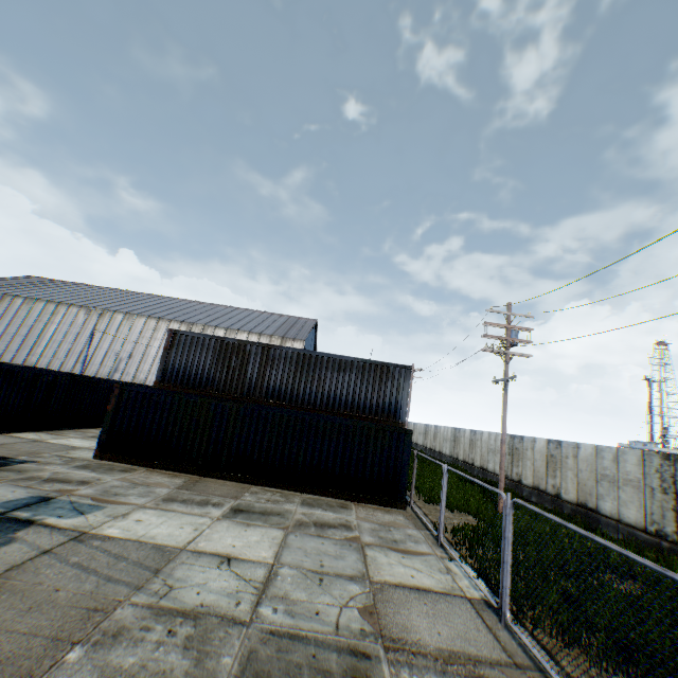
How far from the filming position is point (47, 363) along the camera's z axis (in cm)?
3988

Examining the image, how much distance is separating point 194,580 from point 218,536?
202 cm

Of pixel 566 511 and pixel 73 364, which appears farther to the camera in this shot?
pixel 73 364

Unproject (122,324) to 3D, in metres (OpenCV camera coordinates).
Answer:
(-27.14, -1.79, 42.47)

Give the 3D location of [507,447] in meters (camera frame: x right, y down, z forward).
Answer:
(11.55, 7.42, 23.17)

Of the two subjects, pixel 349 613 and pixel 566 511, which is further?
pixel 566 511

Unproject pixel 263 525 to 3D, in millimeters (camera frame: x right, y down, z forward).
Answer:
(-2009, 4960, 8992)

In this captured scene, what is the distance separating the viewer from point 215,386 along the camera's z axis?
53.8ft

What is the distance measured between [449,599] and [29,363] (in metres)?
50.9

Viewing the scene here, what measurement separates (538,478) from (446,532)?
10961mm

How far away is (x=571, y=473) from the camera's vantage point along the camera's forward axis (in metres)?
16.8

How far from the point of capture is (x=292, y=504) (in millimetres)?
11352

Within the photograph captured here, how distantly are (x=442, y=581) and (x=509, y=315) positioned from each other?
1274cm

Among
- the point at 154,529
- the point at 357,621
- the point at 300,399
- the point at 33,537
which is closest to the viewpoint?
the point at 357,621

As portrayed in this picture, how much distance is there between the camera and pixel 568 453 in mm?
17250

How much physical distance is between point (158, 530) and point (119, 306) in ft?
152

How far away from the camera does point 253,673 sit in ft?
13.5

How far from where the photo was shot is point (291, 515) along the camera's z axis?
403 inches

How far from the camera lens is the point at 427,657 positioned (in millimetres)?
4879

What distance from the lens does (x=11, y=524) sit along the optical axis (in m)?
6.84

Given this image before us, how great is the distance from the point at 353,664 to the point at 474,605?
3.30m

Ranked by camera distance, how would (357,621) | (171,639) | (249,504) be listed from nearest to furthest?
1. (171,639)
2. (357,621)
3. (249,504)

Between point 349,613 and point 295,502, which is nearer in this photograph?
point 349,613
